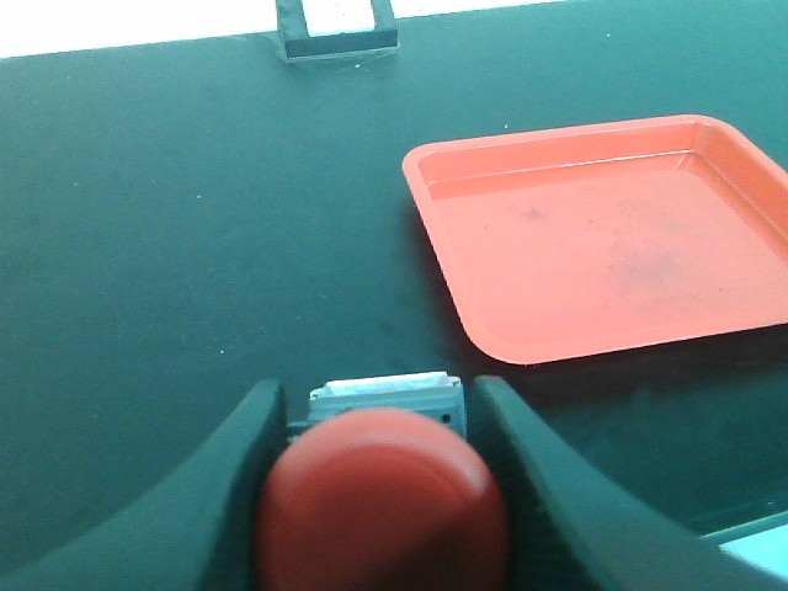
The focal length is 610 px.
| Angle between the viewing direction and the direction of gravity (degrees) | 43 |
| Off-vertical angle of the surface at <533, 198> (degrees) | 90 |
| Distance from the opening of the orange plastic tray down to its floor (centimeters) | 3 |
